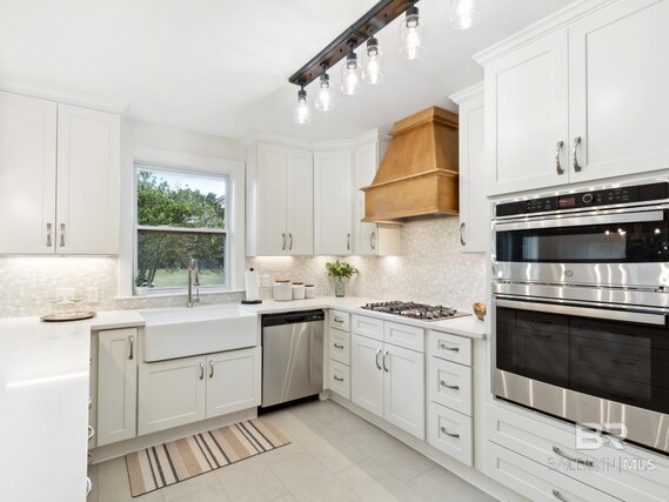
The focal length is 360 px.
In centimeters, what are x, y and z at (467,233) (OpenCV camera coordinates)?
(97, -13, 265)

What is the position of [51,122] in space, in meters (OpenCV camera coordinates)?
(-2.02, -0.91, 2.45)

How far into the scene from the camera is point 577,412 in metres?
1.73

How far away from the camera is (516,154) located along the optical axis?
1987 millimetres

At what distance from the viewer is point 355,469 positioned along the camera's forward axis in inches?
93.0

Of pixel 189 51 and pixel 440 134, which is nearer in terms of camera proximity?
pixel 189 51

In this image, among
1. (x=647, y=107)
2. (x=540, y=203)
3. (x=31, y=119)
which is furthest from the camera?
(x=31, y=119)

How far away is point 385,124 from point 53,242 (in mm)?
2836

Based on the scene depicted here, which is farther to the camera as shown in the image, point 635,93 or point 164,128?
point 164,128

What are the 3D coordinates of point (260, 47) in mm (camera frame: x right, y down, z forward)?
(-431, -1175, 2034)

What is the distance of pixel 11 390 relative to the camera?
107 cm

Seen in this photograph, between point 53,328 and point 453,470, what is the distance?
275 centimetres

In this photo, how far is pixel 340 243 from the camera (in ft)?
12.2

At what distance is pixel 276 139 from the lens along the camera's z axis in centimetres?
353

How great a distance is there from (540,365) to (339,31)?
6.71ft

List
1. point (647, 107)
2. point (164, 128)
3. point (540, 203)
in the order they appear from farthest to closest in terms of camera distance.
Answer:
point (164, 128), point (540, 203), point (647, 107)

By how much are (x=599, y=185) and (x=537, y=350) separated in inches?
34.1

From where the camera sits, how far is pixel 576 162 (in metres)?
1.74

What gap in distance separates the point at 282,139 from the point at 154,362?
233 cm

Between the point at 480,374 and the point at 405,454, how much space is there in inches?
35.3

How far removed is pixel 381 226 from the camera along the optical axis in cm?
351

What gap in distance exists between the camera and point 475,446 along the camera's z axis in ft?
7.19

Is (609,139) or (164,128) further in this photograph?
(164,128)
